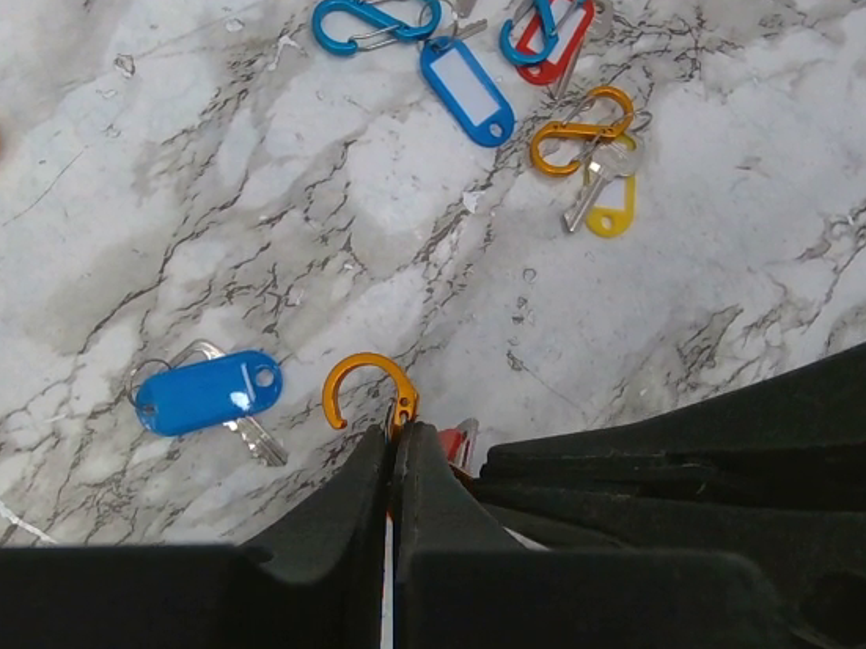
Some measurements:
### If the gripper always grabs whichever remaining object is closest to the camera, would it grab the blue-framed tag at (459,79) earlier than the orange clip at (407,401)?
No

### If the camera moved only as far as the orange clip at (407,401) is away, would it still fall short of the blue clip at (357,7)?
Yes

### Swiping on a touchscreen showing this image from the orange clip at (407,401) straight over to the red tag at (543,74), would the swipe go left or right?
Right

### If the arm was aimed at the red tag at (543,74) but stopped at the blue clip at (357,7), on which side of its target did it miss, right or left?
Left

